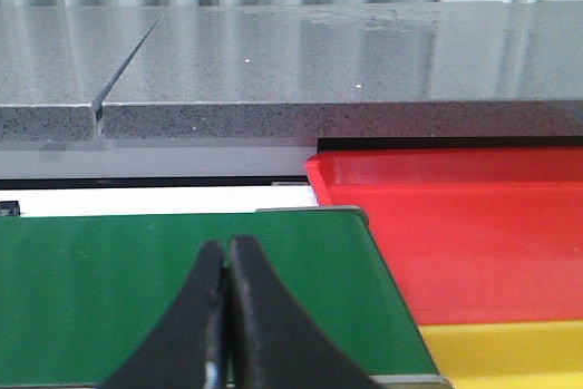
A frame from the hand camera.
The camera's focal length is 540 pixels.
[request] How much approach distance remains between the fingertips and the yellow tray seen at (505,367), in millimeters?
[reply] The forward offset of the yellow tray seen at (505,367) from the gripper's fingertips along the approach axis is 155 mm.
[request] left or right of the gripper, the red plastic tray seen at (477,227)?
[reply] The lateral correction needed for the red plastic tray seen at (477,227) is to the right.
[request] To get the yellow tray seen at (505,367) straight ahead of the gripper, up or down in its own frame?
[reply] In the gripper frame, pointing straight at the yellow tray seen at (505,367) requires the gripper to move down.
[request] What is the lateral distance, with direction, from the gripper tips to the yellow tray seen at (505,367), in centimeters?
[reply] The TCP must translate sideways to align with the yellow tray seen at (505,367), by 16.4 cm to the right.
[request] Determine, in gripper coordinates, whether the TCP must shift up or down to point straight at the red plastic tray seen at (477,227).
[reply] In the end effector's frame, pointing straight at the red plastic tray seen at (477,227) requires the gripper to move down.
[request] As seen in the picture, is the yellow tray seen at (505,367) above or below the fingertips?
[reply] In the picture, the yellow tray seen at (505,367) is below the fingertips.
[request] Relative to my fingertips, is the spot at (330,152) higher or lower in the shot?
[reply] The spot at (330,152) is higher in the shot.
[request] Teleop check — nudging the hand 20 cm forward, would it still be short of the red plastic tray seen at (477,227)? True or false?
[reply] true
